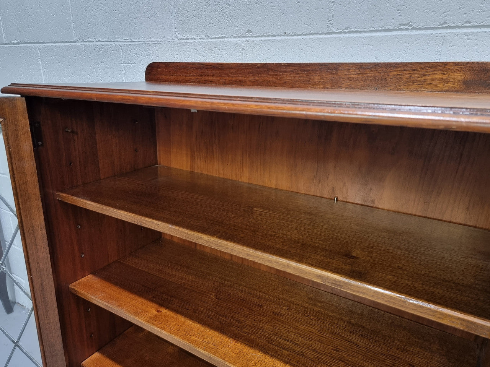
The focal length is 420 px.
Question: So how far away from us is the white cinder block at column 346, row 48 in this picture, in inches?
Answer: 28.7 in.

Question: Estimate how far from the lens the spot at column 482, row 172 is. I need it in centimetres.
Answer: 60.2 cm.

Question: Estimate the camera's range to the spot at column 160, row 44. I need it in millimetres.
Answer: 904 mm.

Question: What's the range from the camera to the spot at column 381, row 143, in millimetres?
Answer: 649 mm.

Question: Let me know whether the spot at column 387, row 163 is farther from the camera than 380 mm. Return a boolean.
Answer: True

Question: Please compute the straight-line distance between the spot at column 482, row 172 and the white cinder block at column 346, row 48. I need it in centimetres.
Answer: 30.3 cm.

